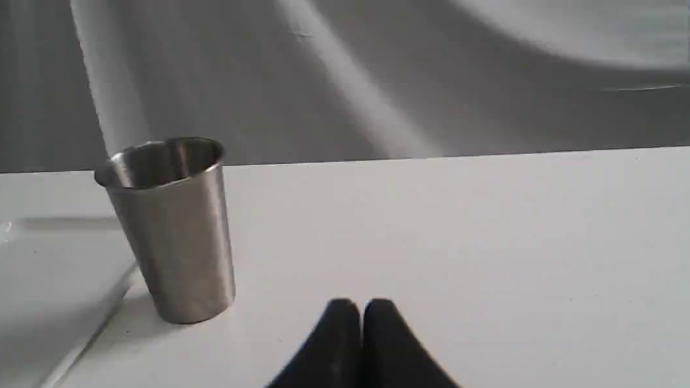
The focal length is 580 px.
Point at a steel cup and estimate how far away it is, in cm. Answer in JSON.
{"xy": [173, 227], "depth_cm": 39.8}
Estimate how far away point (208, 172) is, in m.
0.391
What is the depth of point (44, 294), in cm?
48.4
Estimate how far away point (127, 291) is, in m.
0.482
